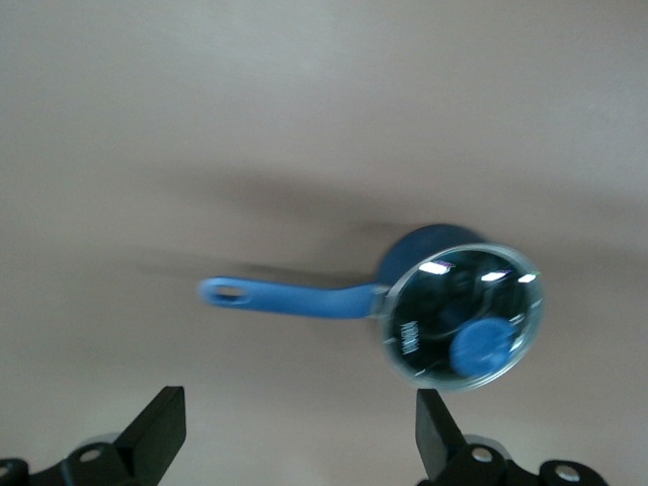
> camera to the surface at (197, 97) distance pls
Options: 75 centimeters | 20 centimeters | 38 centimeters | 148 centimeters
38 centimeters
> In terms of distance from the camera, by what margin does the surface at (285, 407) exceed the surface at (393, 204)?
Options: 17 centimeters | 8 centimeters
8 centimeters
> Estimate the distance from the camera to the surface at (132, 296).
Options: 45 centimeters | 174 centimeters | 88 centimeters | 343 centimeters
45 centimeters
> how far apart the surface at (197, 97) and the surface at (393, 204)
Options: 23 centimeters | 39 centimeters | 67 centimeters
23 centimeters
